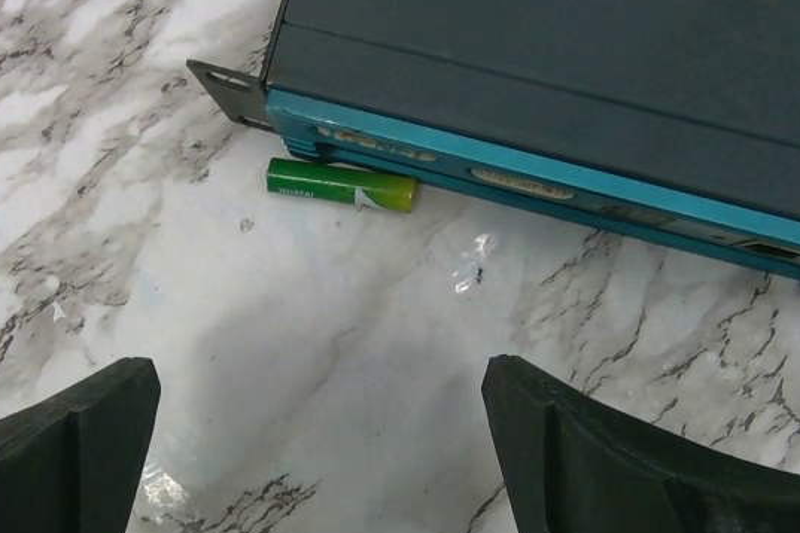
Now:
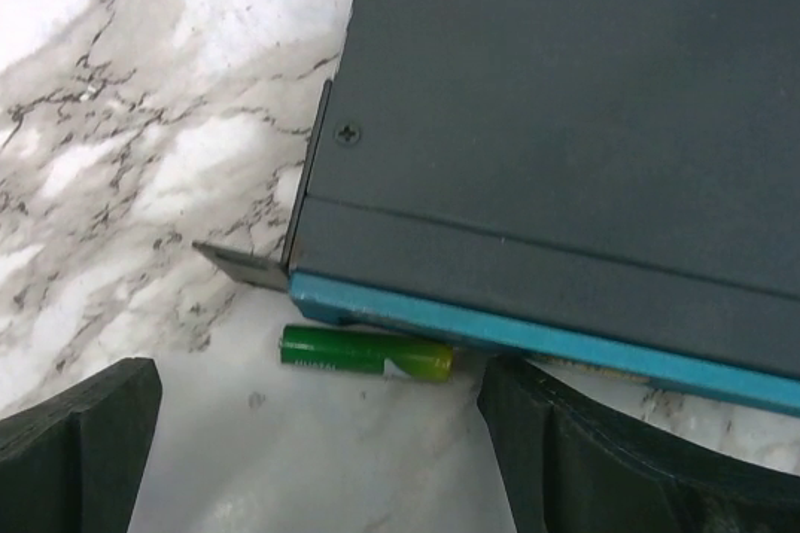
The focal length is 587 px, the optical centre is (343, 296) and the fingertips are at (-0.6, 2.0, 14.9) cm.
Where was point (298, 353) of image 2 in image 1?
[282, 182]
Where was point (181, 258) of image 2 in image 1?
[185, 100]
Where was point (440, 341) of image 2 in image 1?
[404, 171]
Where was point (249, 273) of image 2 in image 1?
[238, 101]
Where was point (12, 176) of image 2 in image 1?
[40, 24]
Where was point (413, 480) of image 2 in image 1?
[377, 298]
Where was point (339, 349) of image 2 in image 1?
[317, 179]
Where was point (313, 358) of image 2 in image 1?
[295, 186]
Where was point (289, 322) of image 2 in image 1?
[275, 155]
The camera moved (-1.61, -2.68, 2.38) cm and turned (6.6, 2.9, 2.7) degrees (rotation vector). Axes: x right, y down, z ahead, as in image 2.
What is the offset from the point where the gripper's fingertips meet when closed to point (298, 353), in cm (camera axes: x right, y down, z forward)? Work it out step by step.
In image 1: (282, 182)
Lens distortion: small
Corrected for the turn = (282, 182) rotated by (-6.6, -2.9, -2.7) degrees = (249, 254)
Parallax in y = 254 - 353 = -99 px
Pixels from centre = 254 - 296 = -42 px
Depth = (focal length * move down - pixels from centre * move ahead) / parallax = (587 * (-2.68) - (-42) * 2.38) / (-99) = (-1573.16 - (-99.96)) / (-99) = -1473.2 / (-99) = 14.9 cm
Right of the camera = (x - centre x) * depth / focal length = (298 - 343) * 14.9 / 587 = -1.1 cm
Down from the camera = (y - centre y) * depth / focal length = (353 - 296) * 14.9 / 587 = 1.4 cm
From the fingertips = (right, down, depth) - fingertips = (-1.1, 1.4, 14.9) - (-0.6, 2.0, 14.9) = (-0.5, -0.6, 0.0) cm
If I closed now, would that point be between the fingertips? yes
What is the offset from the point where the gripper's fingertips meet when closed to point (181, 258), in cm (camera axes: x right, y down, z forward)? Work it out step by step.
In image 1: (185, 100)
Lens distortion: small
Corrected for the turn = (185, 100) rotated by (-6.6, -2.9, -2.7) degrees = (151, 178)
Parallax in y = 178 - 258 = -80 px
Pixels from centre = 178 - 296 = -118 px
Depth = (focal length * move down - pixels from centre * move ahead) / parallax = (587 * (-2.68) - (-118) * 2.38) / (-80) = (-1573.16 - (-280.84)) / (-80) = -1292.32 / (-80) = 16.2 cm
Right of the camera = (x - centre x) * depth / focal length = (181 - 343) * 16.2 / 587 = -4.5 cm
Down from the camera = (y - centre y) * depth / focal length = (258 - 296) * 16.2 / 587 = -1.0 cm
From the fingertips = (right, down, depth) - fingertips = (-4.5, -1.0, 16.2) - (-0.6, 2.0, 14.9) = (-3.9, -3.0, 1.3) cm
If I closed now, would that point be between the fingertips? no
